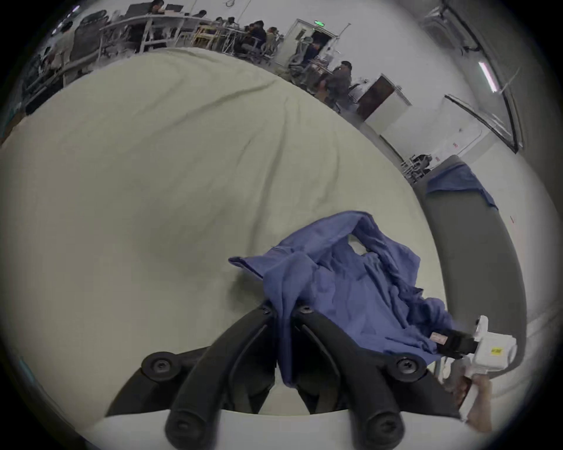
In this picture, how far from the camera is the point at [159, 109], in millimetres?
215 millimetres.
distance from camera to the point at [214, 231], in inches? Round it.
7 inches.
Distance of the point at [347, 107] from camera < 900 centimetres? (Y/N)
Y.
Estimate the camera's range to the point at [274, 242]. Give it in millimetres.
215 millimetres.
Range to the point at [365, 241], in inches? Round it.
13 inches.
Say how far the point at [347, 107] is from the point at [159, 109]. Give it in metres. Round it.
6.09 metres.
